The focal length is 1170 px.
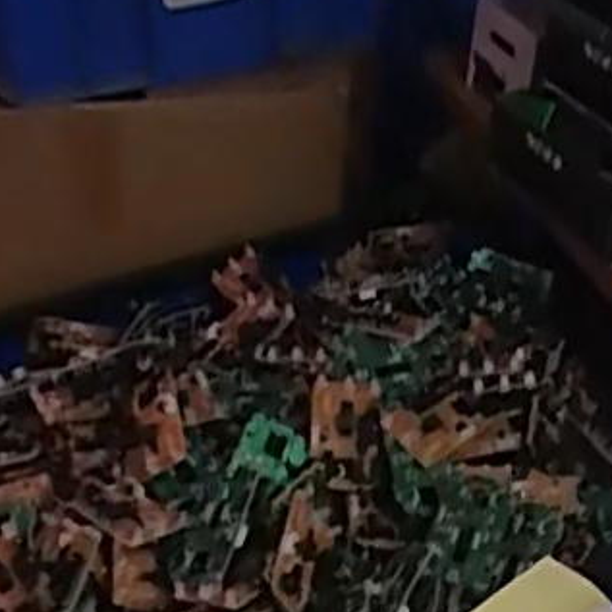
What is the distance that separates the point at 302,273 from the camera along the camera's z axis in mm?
1056

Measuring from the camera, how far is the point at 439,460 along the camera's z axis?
2.474ft

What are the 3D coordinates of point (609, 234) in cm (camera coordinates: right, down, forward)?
(21.1, -5.0, 80.9)

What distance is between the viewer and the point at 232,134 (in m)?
0.974

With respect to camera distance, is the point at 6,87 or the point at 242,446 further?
the point at 6,87

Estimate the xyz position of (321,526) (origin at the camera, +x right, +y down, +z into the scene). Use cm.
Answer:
(0.9, 13.6, 71.8)

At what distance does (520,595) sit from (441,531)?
17.2 cm

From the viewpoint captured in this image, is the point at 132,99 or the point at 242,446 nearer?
the point at 242,446

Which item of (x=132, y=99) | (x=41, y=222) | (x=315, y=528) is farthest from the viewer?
(x=41, y=222)

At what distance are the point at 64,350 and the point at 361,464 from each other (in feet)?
0.917

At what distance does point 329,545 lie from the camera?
0.719 m

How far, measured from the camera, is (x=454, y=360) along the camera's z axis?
82.9 centimetres

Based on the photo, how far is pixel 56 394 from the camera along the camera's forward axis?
0.824 metres

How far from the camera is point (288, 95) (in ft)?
3.059

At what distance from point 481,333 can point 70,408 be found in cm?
31.2

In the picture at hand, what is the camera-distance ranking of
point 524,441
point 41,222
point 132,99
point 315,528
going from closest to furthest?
1. point 315,528
2. point 524,441
3. point 132,99
4. point 41,222

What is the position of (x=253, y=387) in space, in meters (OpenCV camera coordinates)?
(-0.036, 0.057, 0.825)

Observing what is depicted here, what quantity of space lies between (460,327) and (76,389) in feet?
0.933

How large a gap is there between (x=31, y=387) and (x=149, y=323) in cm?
11.6

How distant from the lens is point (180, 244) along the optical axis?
1.171 meters

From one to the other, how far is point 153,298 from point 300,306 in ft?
0.382

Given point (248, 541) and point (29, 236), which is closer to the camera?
point (248, 541)

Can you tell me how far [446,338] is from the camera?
85.8cm
